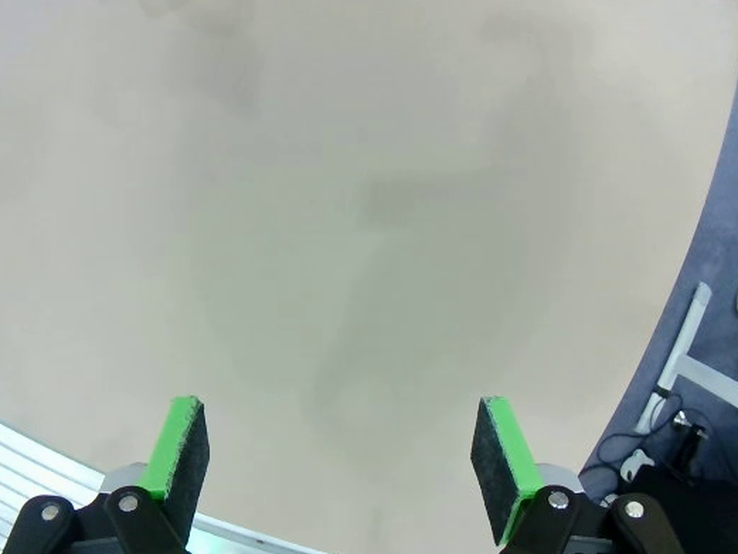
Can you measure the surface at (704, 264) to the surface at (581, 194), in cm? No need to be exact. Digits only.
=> 129
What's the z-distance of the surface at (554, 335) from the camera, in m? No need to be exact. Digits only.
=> 0.36
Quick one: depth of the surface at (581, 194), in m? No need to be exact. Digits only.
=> 0.35
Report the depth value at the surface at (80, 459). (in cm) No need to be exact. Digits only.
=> 35
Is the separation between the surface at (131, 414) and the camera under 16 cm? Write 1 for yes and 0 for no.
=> 0
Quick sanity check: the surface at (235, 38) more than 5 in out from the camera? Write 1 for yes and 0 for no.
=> 1
